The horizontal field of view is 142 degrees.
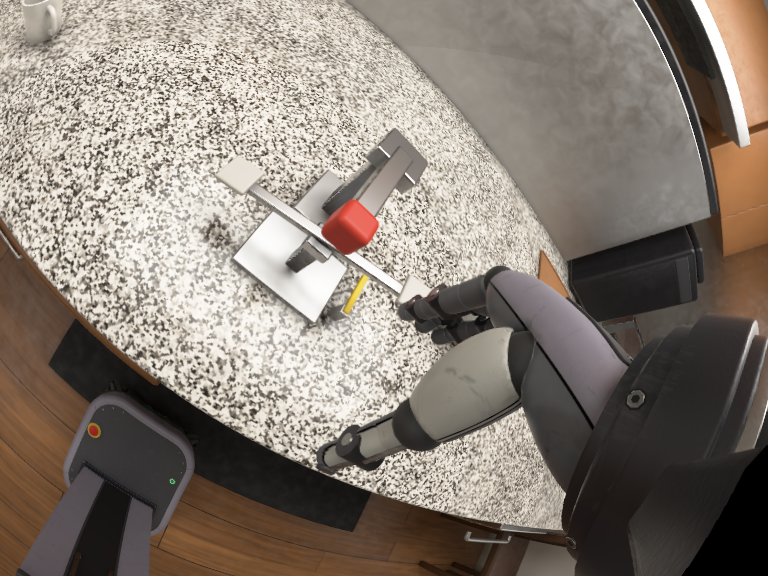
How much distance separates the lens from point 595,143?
2.531ft

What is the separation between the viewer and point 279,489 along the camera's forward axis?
3.569 ft

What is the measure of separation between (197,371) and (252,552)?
1.274 metres

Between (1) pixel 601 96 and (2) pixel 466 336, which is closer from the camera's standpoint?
(2) pixel 466 336

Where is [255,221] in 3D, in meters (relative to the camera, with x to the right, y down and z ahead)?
(-0.187, -0.097, 0.415)

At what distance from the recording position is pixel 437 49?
0.759 m

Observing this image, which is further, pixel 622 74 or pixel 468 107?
pixel 468 107

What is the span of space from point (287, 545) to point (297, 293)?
1367mm

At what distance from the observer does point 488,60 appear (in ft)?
2.387

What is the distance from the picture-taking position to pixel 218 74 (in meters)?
0.407

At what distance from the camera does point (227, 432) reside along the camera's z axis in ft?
3.385

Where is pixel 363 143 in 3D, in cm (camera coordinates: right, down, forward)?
(-4.2, -29.8, 58.8)

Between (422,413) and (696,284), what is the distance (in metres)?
1.483

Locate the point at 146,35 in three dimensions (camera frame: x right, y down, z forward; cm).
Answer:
(-44.6, -47.4, 31.3)

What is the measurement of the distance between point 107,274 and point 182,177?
6.72 inches

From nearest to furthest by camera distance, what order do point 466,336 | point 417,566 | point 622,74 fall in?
point 466,336, point 622,74, point 417,566

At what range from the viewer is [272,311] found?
0.406 metres

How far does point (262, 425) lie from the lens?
35.8cm

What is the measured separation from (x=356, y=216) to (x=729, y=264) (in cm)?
234.7

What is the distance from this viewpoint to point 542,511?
0.759 m

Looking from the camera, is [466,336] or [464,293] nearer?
[464,293]

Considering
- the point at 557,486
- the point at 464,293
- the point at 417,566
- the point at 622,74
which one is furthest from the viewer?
the point at 417,566

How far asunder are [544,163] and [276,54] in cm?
90.2
